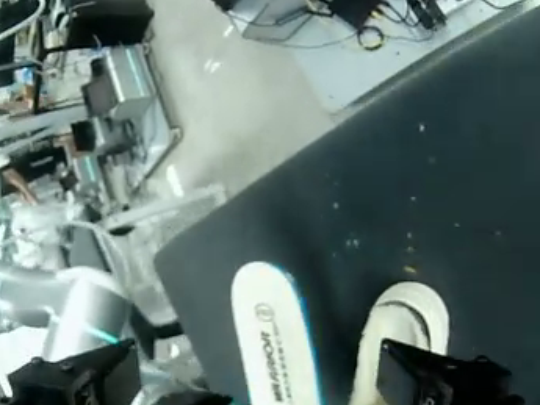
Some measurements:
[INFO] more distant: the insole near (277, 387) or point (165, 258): point (165, 258)
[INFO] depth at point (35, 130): 167.0 cm
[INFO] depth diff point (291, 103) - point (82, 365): 117.6 cm
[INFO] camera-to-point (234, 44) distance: 138.6 cm
